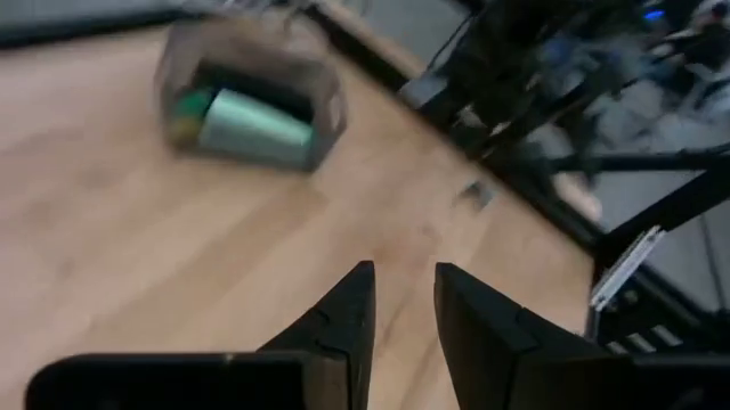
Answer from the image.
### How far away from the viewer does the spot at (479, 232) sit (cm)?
54 centimetres.

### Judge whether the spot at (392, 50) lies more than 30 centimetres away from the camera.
Yes.

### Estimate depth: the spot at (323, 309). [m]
0.08 metres.

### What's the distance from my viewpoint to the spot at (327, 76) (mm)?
484 millimetres.

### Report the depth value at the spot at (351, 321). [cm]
7 centimetres.

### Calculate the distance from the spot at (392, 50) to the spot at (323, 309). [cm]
76 centimetres.

